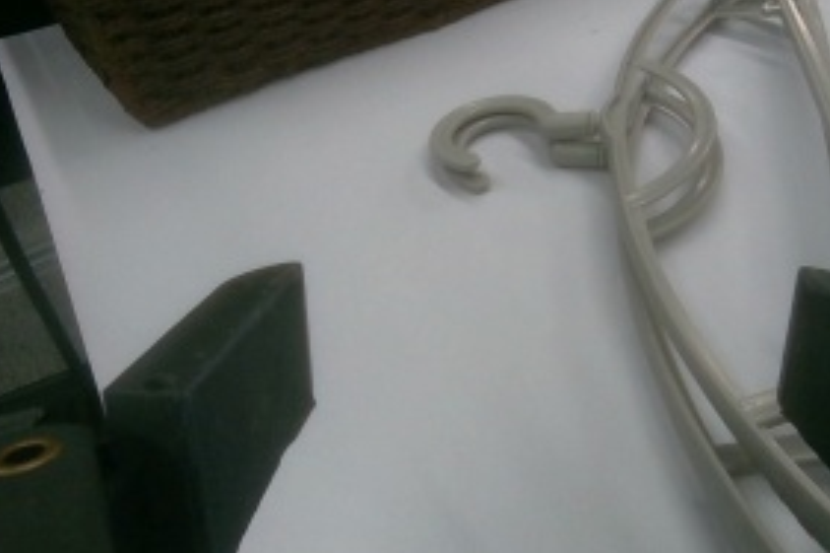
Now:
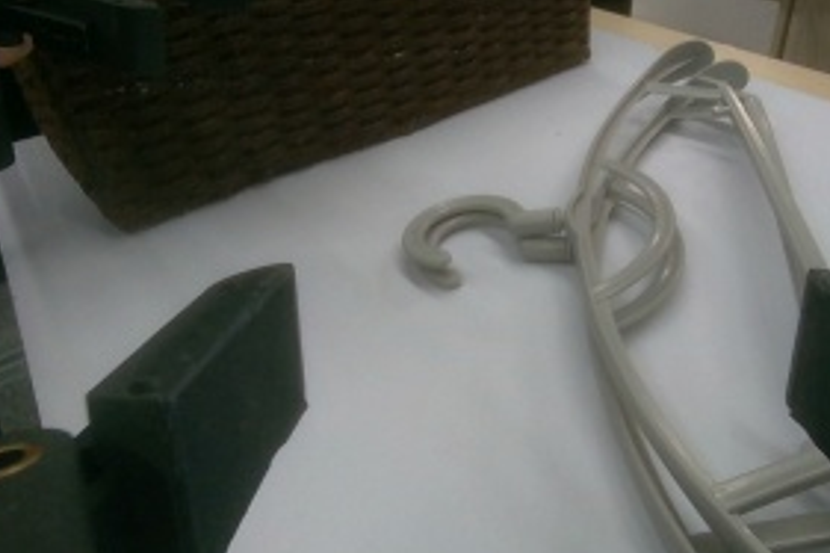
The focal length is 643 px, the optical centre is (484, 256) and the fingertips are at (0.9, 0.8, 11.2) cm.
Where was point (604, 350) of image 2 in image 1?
[637, 260]
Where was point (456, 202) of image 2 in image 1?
[486, 102]
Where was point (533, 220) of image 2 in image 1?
[565, 123]
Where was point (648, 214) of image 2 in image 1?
[686, 120]
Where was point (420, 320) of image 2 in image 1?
[448, 226]
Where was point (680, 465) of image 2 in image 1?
[710, 379]
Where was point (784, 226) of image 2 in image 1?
out of view
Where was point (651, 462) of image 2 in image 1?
[679, 373]
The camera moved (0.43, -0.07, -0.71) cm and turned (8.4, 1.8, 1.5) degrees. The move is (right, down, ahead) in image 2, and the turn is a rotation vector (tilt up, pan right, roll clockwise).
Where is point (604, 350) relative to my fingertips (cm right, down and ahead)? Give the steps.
Match in image 1: (637, 260)
Lens distortion: small
With the camera's turn undone = (637, 260) rotated by (-8.4, -1.8, -1.5) degrees = (619, 351)
Disparity in x = 619 - 604 = 15 px
Pixels from centre = 619 - 484 = 135 px
Depth = (focal length × move right - pixels from centre × move ahead) / disparity = (643 × 0.43 - 135 × (-0.71)) / 15 = (276.49 - (-95.85)) / 15 = 372.34 / 15 = 24.8 cm
Right of the camera = (x - centre x) × depth / focal length = (604 - 484) × 24.8 / 643 = 4.6 cm
Down from the camera = (y - centre y) × depth / focal length = (350 - 256) × 24.8 / 643 = 3.6 cm
Offset = (right, down, depth) - fingertips = (4.6, 3.6, 24.8) - (0.9, 0.8, 11.2) = (3.7, 2.8, 13.6) cm
If I closed now, would that point be between the fingertips? no
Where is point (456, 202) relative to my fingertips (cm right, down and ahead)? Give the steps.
Match in image 1: (486, 102)
Lens distortion: small
With the camera's turn undone = (486, 102) rotated by (-8.4, -1.8, -1.5) degrees = (463, 199)
Disparity in x = 463 - 456 = 7 px, too small to triangulate
Depth by eye ≈ 35.2 cm
Right of the camera = (x - centre x) × depth / focal length = (456 - 484) × 35.2 / 643 = -1.5 cm
Down from the camera = (y - centre y) × depth / focal length = (202 - 256) × 35.2 / 643 = -3.0 cm
Offset = (right, down, depth) - fingertips = (-1.5, -3.0, 35.2) - (0.9, 0.8, 11.2) = (-2.4, -3.8, 24.0) cm
If I closed now, would that point be between the fingertips? no
